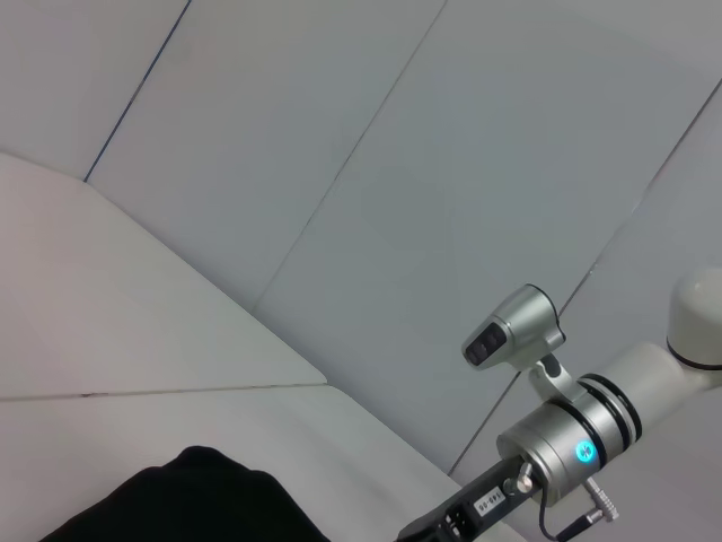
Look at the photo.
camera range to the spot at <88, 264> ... 78.9 centimeters.
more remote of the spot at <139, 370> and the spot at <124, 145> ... The spot at <124, 145>.
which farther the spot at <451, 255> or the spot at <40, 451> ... The spot at <451, 255>.
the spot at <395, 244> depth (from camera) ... 93.5 centimeters.
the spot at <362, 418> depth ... 87.6 centimeters.
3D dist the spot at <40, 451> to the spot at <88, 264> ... 38.9 centimeters.
